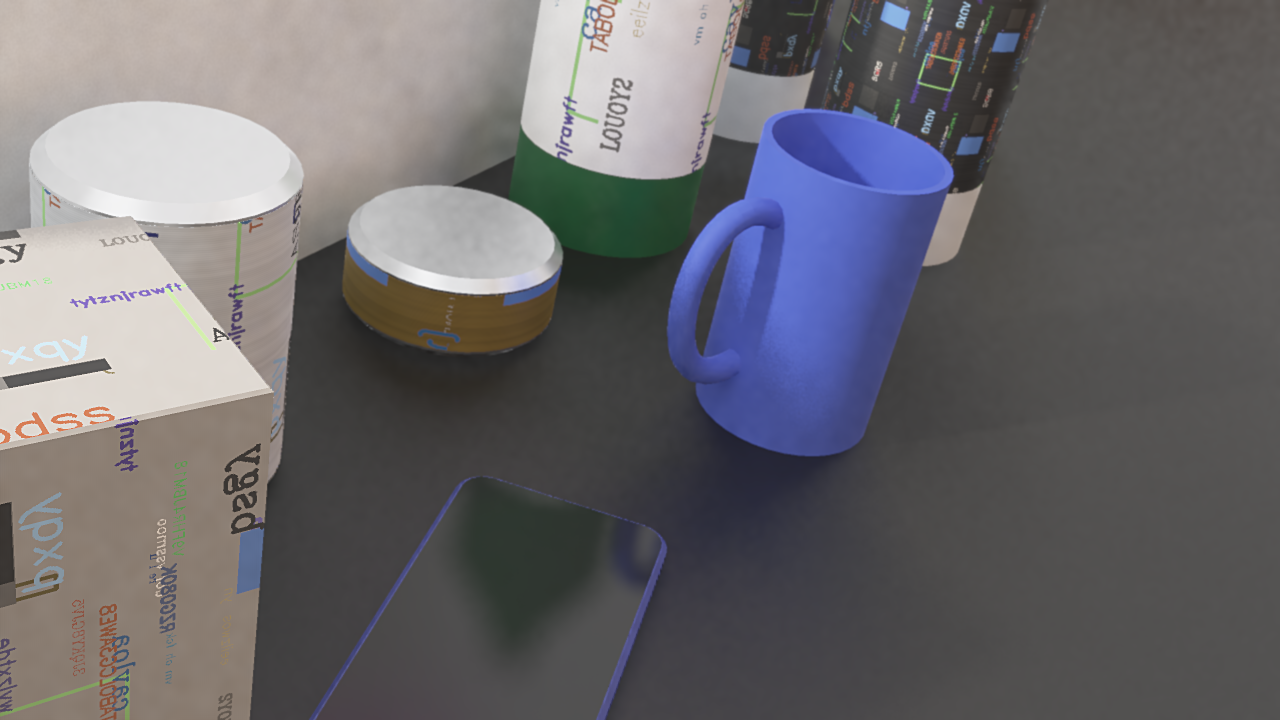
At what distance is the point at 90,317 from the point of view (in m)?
0.293

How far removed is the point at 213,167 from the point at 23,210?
0.274 feet

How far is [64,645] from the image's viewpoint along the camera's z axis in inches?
11.31

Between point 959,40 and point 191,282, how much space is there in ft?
1.257

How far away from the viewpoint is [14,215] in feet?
1.418

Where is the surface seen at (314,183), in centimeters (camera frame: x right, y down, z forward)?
(-13.2, -7.1, 56.5)

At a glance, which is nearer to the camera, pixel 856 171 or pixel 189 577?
pixel 189 577

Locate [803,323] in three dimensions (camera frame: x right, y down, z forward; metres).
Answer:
(0.058, -0.013, 0.500)

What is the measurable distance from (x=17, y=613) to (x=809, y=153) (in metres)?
0.344

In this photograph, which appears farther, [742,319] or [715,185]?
[715,185]

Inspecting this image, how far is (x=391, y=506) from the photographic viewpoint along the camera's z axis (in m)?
0.456

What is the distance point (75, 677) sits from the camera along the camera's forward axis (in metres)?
0.294

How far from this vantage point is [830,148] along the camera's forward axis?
1.753 feet

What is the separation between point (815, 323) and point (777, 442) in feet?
0.174

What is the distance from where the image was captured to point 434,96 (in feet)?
2.026

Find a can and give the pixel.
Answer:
(451, 270)

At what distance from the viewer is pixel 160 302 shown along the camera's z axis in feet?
0.995
